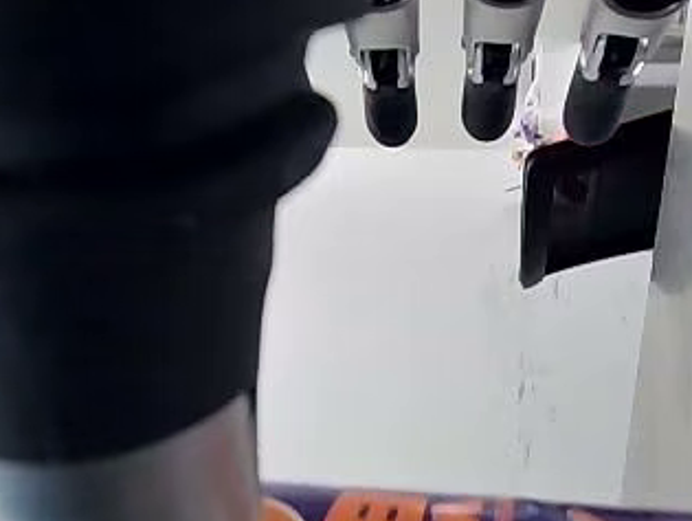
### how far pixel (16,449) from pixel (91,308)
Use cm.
Best guess: 1.8 centimeters.

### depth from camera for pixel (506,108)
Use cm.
Approximately 19.3 centimeters.

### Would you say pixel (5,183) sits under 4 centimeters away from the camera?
no

